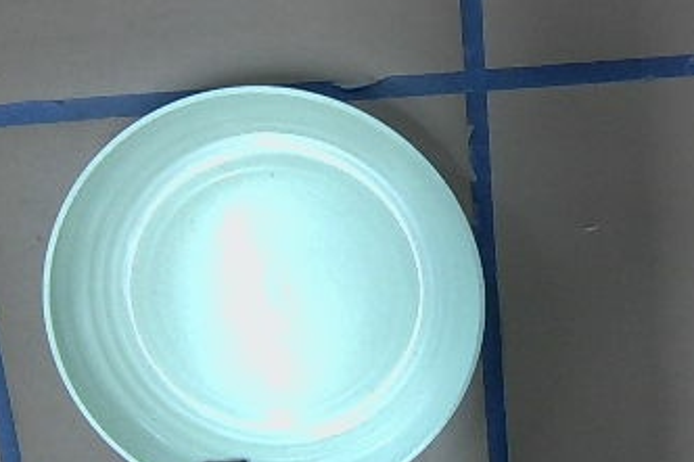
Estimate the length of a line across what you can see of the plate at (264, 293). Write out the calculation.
Actual size ≈ 19.7 cm
Edge pixels: (44, 297), (481, 297)
Size in the image = 481 - 44 = 437 px
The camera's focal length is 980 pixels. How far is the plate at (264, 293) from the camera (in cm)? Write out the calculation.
Distance from the camera = focal length * actual size / size in the image = 980 * 19.7 / 437 = 44.2 cm
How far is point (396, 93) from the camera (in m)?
0.445
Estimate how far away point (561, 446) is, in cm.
49.0
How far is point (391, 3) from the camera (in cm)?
43.6
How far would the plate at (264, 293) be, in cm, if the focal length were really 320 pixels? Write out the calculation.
Distance from the camera = focal length * actual size / size in the image = 320 * 19.7 / 437 = 14.4 cm
